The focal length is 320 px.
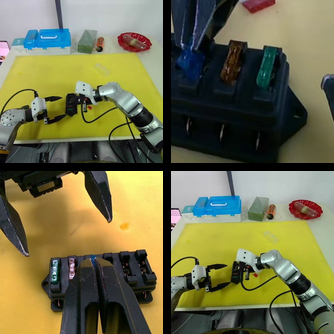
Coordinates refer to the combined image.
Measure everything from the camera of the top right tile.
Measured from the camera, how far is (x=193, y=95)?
130 mm

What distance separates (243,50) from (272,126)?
0.110 ft

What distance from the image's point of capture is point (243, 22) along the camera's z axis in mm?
211

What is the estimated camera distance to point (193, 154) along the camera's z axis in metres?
0.15

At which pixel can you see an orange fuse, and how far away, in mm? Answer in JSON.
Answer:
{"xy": [232, 61], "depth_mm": 131}

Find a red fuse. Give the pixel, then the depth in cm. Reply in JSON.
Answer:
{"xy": [258, 2], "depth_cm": 22.1}

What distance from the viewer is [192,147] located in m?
0.14

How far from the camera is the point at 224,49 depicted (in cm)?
14.2

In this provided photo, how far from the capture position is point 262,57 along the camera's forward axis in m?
0.14

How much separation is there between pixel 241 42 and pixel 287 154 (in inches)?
2.15

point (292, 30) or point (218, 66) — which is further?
point (292, 30)

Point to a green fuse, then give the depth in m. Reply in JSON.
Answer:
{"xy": [268, 65], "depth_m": 0.130}

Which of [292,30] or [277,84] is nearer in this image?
[277,84]

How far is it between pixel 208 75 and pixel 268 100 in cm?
2.9

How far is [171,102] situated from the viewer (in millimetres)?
132

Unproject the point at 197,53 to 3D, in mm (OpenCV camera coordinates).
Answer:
(-23, -12, 133)

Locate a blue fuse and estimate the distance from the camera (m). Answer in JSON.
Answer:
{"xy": [188, 64], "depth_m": 0.130}

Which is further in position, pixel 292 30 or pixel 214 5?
pixel 292 30

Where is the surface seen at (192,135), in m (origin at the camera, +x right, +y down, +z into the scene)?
(-0.027, 0.024, 0.140)

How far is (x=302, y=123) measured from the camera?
15.2 centimetres
